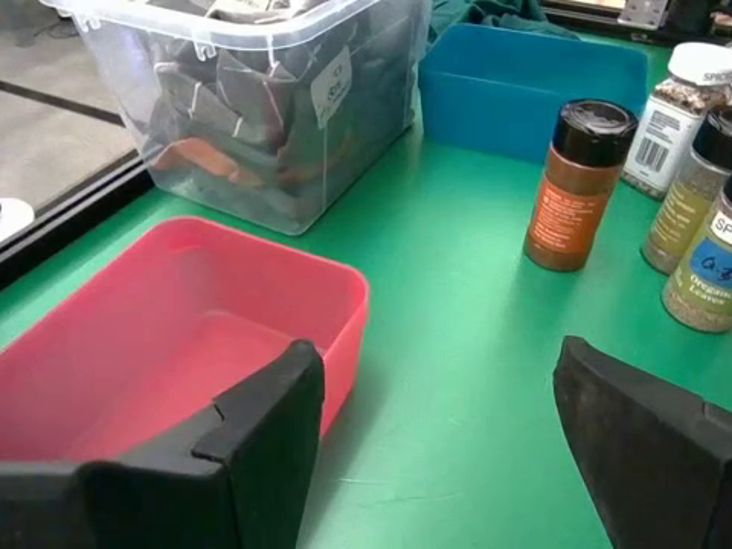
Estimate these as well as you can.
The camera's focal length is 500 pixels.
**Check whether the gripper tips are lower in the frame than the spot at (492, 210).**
Yes

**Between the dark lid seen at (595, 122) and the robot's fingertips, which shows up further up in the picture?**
The dark lid seen at (595, 122)

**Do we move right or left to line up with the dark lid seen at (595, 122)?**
Right

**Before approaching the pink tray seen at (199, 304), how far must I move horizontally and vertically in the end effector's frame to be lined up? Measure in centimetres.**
13 cm left, 6 cm down

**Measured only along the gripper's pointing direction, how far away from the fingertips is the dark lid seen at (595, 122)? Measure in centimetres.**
Roughly 19 cm

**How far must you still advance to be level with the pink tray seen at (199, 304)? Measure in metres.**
Roughly 0.18 m

